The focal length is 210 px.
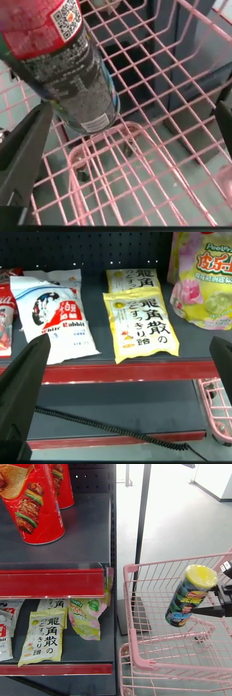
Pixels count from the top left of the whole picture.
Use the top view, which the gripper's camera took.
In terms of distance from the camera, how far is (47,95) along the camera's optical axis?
0.129 m

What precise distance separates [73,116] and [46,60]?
74 mm

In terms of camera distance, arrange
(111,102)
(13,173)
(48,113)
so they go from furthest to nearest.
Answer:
1. (111,102)
2. (48,113)
3. (13,173)

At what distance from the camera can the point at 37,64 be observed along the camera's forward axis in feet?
0.322

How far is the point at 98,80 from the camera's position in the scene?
0.142m

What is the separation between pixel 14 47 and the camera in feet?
0.284

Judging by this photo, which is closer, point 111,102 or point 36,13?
point 36,13

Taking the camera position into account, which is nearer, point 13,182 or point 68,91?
point 13,182

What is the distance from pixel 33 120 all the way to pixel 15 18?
1.83 inches

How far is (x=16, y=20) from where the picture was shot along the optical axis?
75 millimetres

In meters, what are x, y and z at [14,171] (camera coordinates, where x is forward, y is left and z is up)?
(0.074, 0.036, -0.020)

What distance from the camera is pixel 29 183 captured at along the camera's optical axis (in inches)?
3.52

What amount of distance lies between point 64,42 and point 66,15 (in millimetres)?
11

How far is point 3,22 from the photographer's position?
7.5 cm

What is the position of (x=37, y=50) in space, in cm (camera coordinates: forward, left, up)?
(9.0, 3.4, 2.8)

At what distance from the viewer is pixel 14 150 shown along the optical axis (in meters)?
0.088

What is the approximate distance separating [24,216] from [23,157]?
2.6 cm

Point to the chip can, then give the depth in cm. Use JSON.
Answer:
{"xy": [62, 71], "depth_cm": 10.8}
